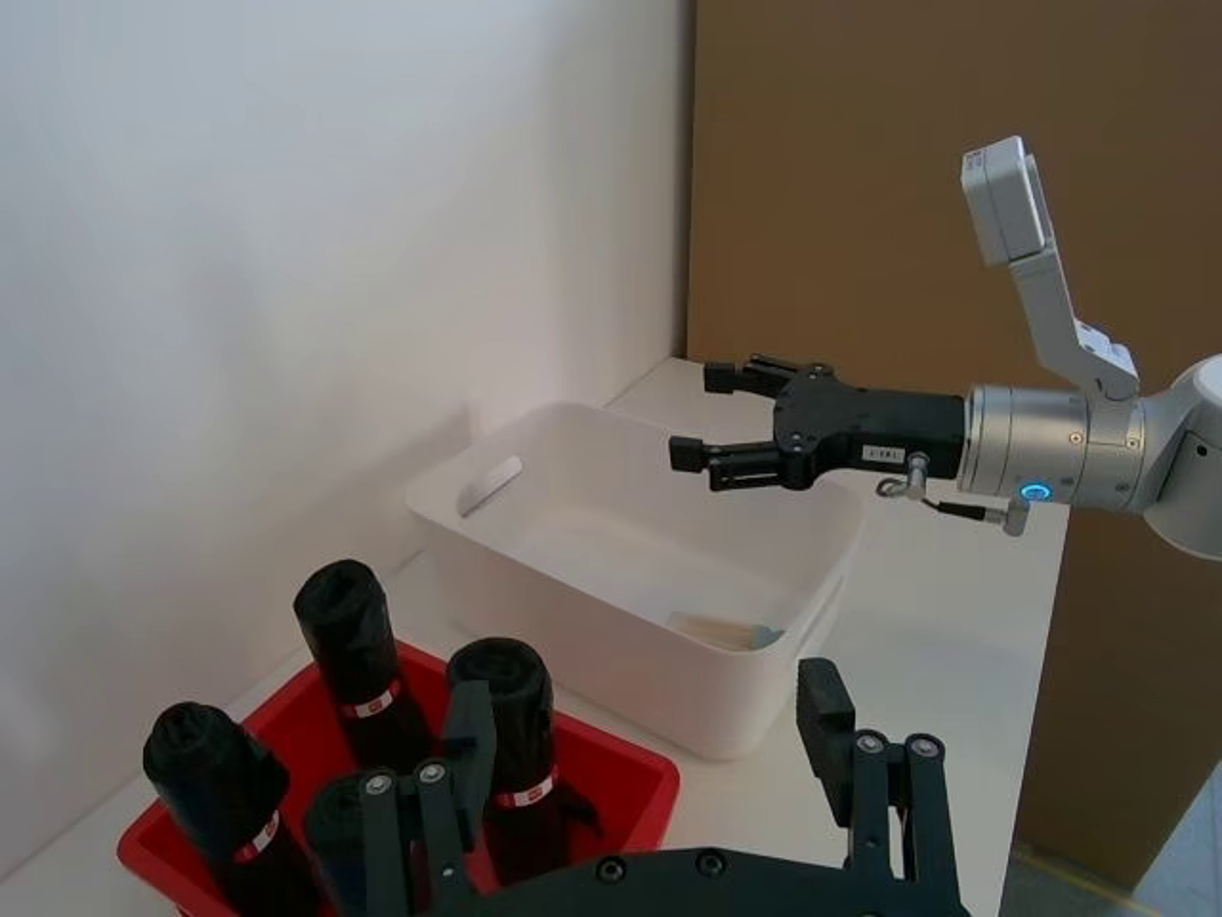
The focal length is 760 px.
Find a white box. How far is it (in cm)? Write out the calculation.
Location: (600, 543)
Edges: (579, 693), (660, 430)
Span in the image = sqrt((660 - 579)**2 + (693 - 430)**2) = 275 px
Physical span ~ 22.0 cm
Distance = focal length * physical span / span in the image = 760 * 22.0 / 275 = 60.8 cm
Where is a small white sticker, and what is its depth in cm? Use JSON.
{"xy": [871, 453], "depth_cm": 38.6}
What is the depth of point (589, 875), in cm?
13.0
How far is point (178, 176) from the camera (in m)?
0.415
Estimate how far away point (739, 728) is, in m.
0.455
